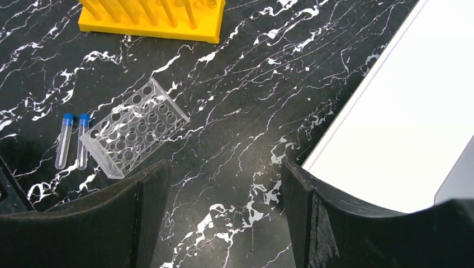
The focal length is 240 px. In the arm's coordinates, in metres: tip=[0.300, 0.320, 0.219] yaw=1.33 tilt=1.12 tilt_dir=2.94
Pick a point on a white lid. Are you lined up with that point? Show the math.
White lid: at (413, 123)
Going straight down, the gripper lands at: (241, 182)
Offset right in the image ≈ 0.146 m
Offset up in the image ≈ 0.037 m
Image right, in the arm's axes = (cos(yaw), sin(yaw)) = (cos(1.33), sin(1.33)) = (0.238, 0.971)
Image up, in the arm's axes = (-sin(yaw), cos(yaw)) = (-0.971, 0.238)
Move = offset right * image right + offset up * image up = 0.146 * (0.238, 0.971) + 0.037 * (-0.971, 0.238) = (-0.001, 0.151) m
Goal = tip + move = (0.300, 0.320) + (-0.001, 0.151) = (0.299, 0.471) m
Distance to move = sqrt((-0.001)^2 + 0.151^2) = 0.151 m
Lined up (within 0.02 m)? 0.151 >= 0.02, so no
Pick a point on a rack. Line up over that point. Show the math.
Rack: at (151, 20)
Going straight down, the gripper lands at: (241, 182)
Offset right in the image ≈ -0.136 m
Offset up in the image ≈ 0.246 m
Image right, in the arm's axes = (cos(yaw), sin(yaw)) = (cos(1.33), sin(1.33)) = (0.238, 0.971)
Image up, in the arm's axes = (-sin(yaw), cos(yaw)) = (-0.971, 0.238)
Move = offset right * image right + offset up * image up = -0.136 * (0.238, 0.971) + 0.246 * (-0.971, 0.238) = (-0.271, -0.074) m
Goal = tip + move = (0.300, 0.320) + (-0.271, -0.074) = (0.029, 0.246) m
Distance to move = sqrt((-0.271)^2 + (-0.074)^2) = 0.281 m
Lined up already (within 0.02 m)? 0.281 >= 0.02, so no
